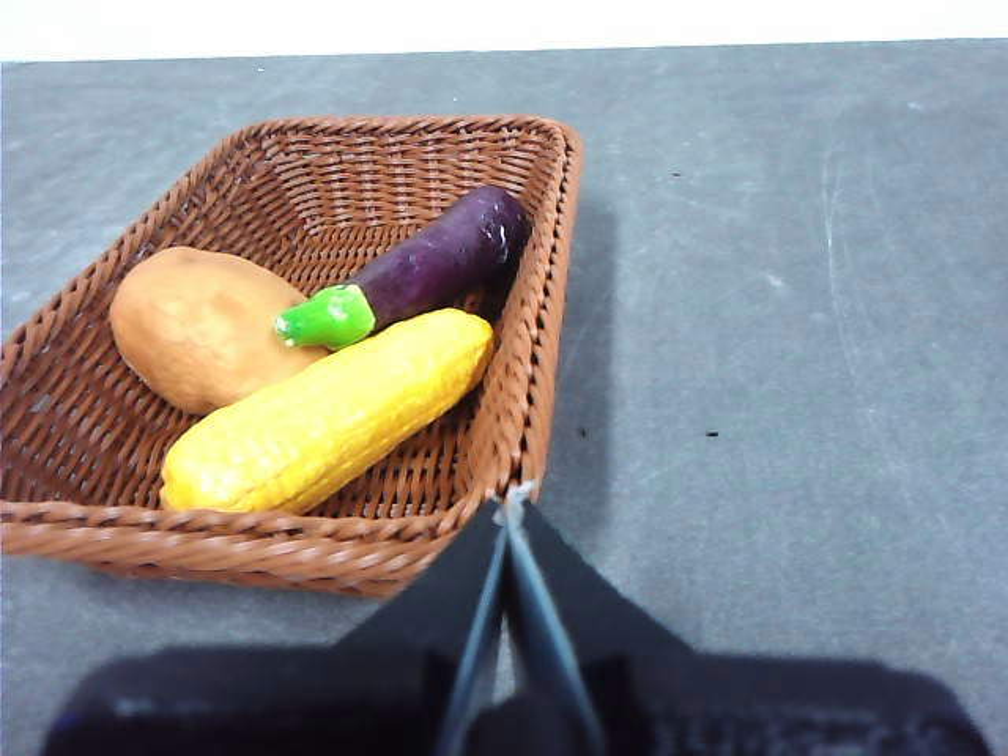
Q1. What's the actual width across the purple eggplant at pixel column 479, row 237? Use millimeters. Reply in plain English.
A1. Something like 29 mm.

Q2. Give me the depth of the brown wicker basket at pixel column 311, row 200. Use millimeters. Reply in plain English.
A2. Approximately 401 mm.

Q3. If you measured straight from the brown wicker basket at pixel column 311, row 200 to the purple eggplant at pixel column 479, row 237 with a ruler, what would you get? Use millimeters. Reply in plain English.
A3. ~139 mm

